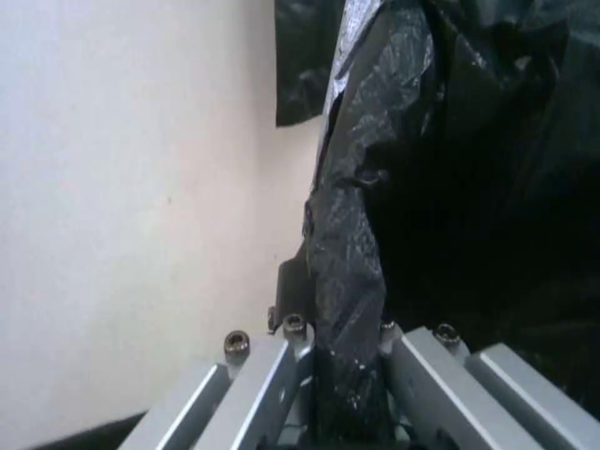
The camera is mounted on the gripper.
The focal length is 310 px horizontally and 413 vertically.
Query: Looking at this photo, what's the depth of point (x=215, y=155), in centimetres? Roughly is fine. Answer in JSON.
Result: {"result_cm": 39}
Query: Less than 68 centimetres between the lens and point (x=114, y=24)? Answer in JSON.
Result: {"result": true}
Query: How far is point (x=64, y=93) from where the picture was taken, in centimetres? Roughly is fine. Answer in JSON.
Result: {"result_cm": 31}
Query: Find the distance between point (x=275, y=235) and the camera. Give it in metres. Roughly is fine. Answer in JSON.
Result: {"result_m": 0.46}
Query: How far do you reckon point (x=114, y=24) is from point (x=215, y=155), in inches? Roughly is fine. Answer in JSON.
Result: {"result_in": 6}
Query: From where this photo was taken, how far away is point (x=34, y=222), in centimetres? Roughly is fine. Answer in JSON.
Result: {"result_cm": 35}
